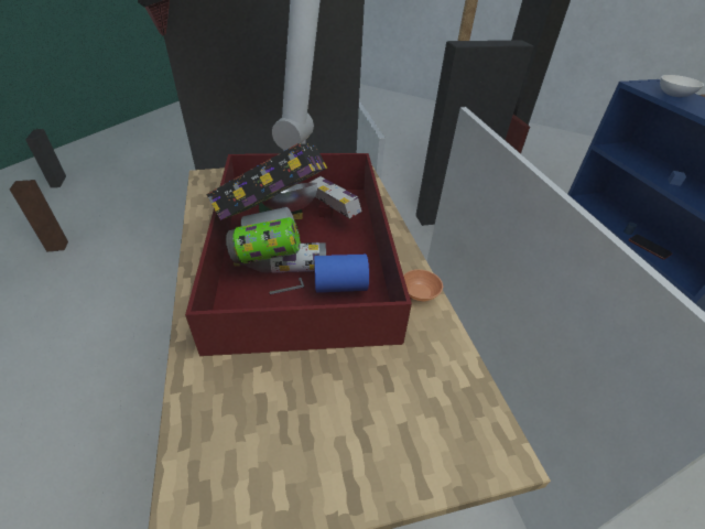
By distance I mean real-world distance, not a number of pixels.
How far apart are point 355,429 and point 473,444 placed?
0.197 meters

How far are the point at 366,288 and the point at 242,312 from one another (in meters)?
0.276

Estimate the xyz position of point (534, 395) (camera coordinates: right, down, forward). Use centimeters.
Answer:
(53.3, 38.2, 118.5)

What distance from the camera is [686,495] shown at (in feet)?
4.650

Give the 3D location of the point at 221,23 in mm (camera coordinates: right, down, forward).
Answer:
(-396, -730, 1228)

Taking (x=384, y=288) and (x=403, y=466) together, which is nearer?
(x=403, y=466)

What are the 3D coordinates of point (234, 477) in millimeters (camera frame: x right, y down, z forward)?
(-181, 325, 618)

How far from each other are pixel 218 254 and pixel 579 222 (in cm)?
83.8

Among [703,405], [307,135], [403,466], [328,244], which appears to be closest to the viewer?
[403,466]

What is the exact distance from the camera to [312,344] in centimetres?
78.9

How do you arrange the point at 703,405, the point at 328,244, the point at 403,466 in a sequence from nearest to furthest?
the point at 403,466
the point at 703,405
the point at 328,244

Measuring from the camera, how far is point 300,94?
3.681 ft

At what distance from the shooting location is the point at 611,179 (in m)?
1.874

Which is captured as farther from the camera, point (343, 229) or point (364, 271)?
point (343, 229)

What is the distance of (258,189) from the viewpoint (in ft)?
2.744

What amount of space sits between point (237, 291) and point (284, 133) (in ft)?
1.739

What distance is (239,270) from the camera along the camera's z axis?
0.958 meters

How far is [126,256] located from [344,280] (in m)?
1.841

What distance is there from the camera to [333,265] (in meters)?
0.850

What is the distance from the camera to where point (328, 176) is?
3.985 feet

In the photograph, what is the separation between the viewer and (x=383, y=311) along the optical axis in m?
0.746

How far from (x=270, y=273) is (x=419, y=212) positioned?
1756 mm
